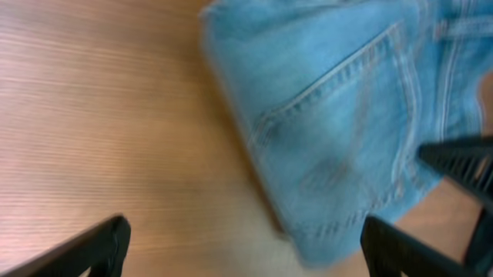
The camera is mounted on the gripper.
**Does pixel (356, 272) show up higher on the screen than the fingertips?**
No.

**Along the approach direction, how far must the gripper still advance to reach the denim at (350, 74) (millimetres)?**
About 150mm.

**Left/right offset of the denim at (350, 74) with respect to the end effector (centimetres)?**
Roughly 9.1cm to the right.

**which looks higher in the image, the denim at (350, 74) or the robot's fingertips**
In the image, the denim at (350, 74) appears higher than the robot's fingertips.

